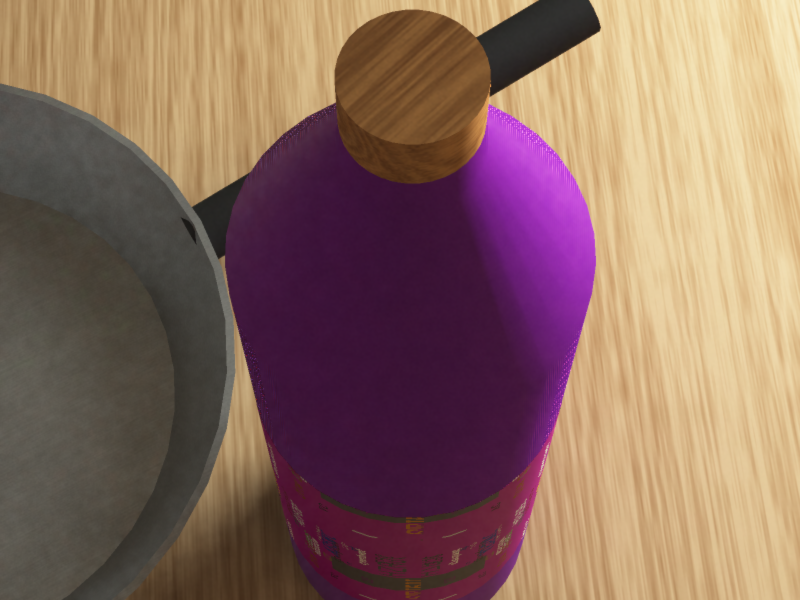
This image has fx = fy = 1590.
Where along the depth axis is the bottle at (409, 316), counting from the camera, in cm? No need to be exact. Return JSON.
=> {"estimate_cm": 34}
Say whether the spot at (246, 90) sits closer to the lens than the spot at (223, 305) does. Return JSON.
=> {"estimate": false}
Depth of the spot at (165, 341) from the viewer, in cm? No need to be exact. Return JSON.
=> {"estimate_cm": 61}
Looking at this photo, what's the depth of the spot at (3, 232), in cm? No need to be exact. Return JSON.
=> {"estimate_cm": 63}
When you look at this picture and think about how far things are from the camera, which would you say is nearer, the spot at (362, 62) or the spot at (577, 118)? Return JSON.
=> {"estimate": "spot at (362, 62)"}
